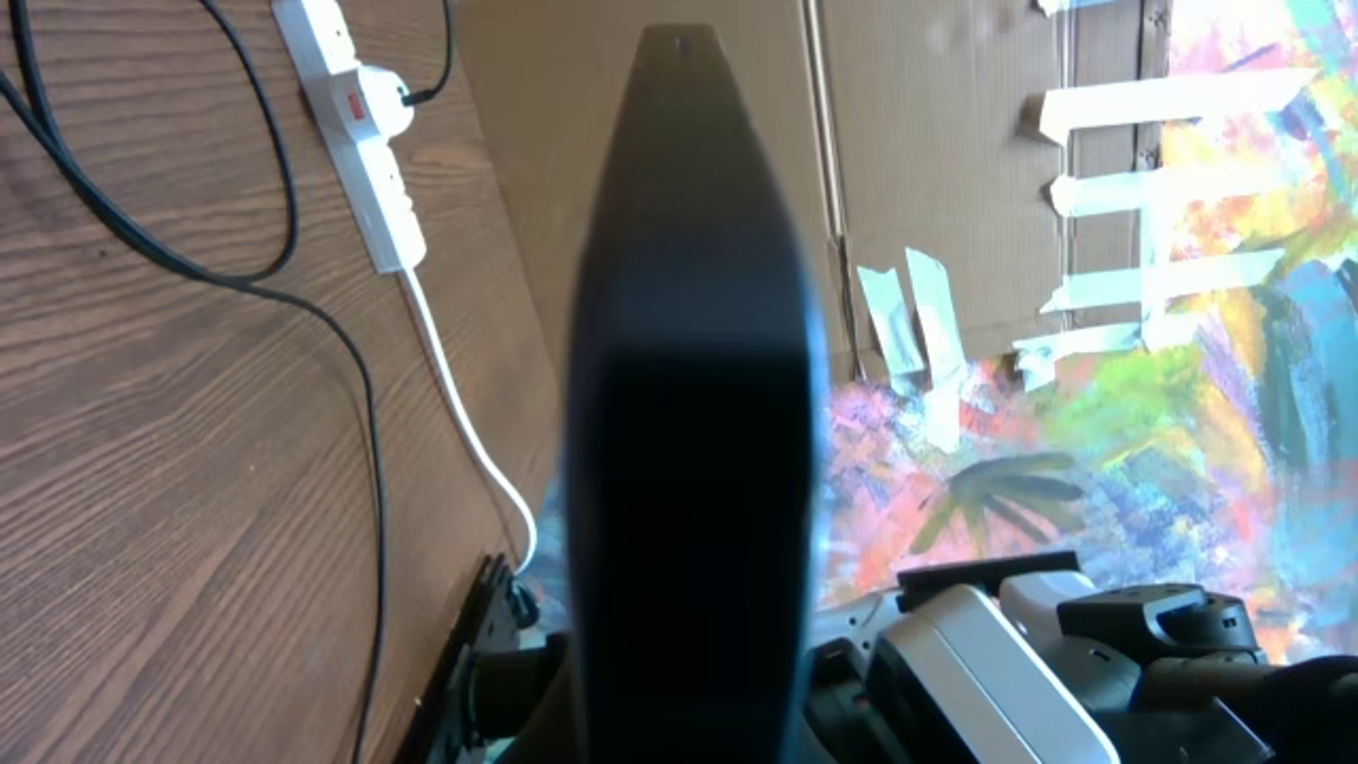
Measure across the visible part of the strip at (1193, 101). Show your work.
True size ~ 32.6 cm
Edge pixels: (1039, 118), (1299, 90)
Size in pixels = sqrt((1299 - 1039)**2 + (118 - 90)**2) = 262 px
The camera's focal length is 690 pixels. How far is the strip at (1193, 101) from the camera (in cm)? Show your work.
Depth = focal length * true size / size in pixels = 690 * 32.6 / 262 = 85.9 cm
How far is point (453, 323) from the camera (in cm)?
68.9
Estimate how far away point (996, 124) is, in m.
0.88
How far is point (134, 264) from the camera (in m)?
0.33
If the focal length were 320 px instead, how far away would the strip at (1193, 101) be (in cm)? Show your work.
Depth = focal length * true size / size in pixels = 320 * 32.6 / 262 = 39.8 cm
